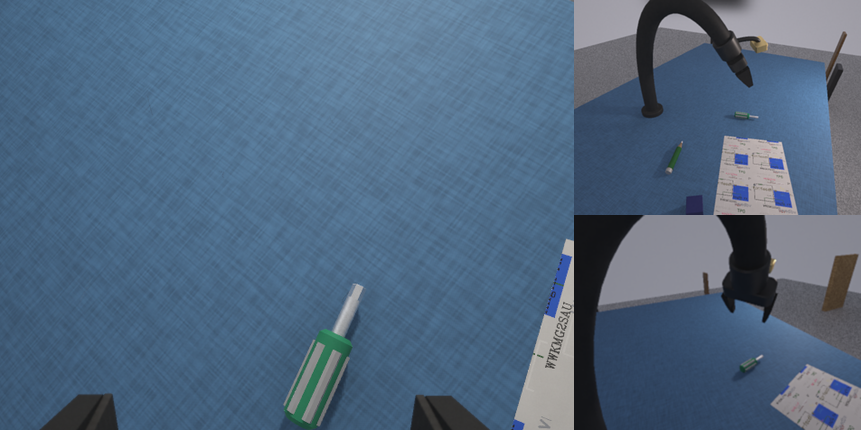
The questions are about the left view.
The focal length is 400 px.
Do we move right or left to line up with the screwdriver? Answer: right
Along the gripper's pointing direction, would the screwdriver lie beyond a 30 cm advance? (Y/N) Answer: N
